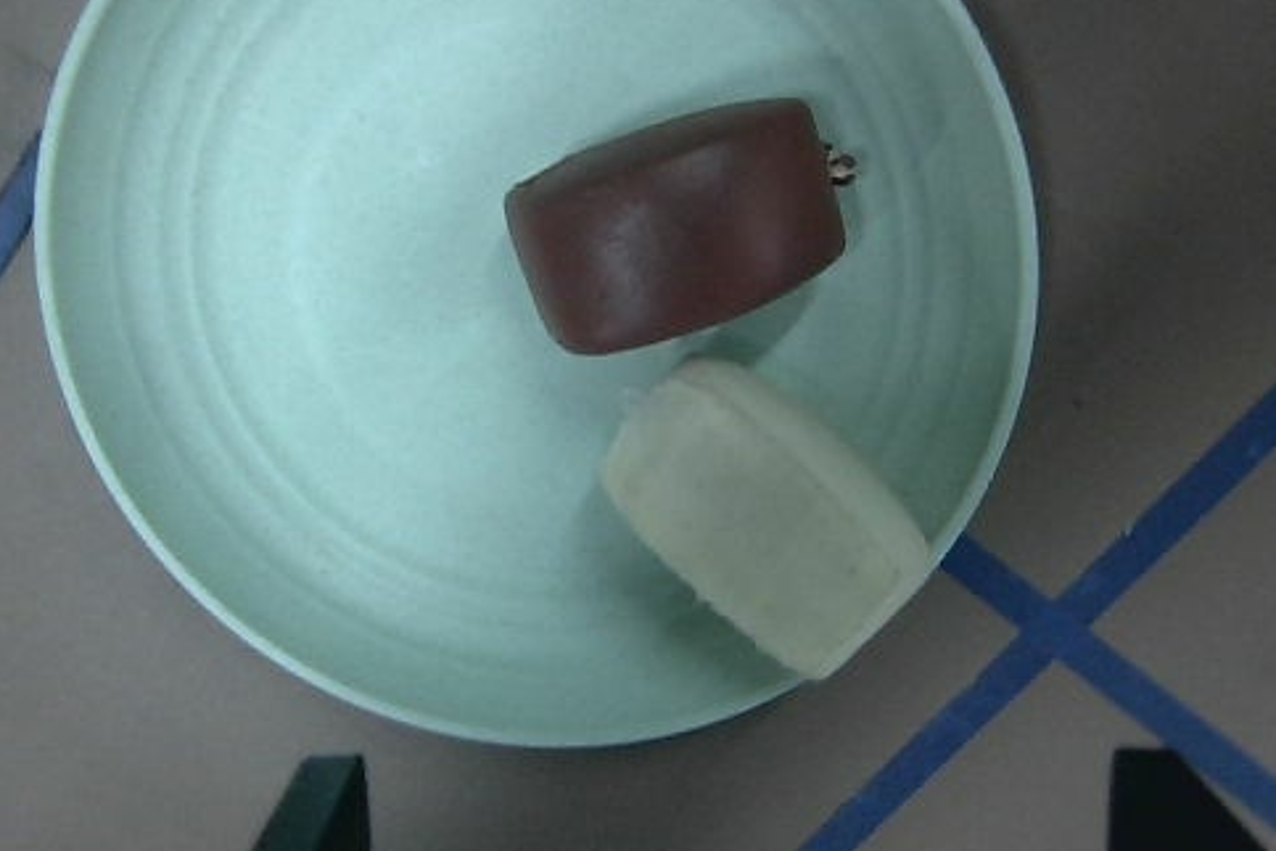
* **closer to camera (the pale green round plate seen at column 257, row 371 vs the dark reddish-brown rounded bun seen at column 677, row 225):** The dark reddish-brown rounded bun
* **the dark reddish-brown rounded bun seen at column 677, row 225 aperture needed:** 0.039 meters
* **object length the dark reddish-brown rounded bun seen at column 677, row 225:** 0.067 meters
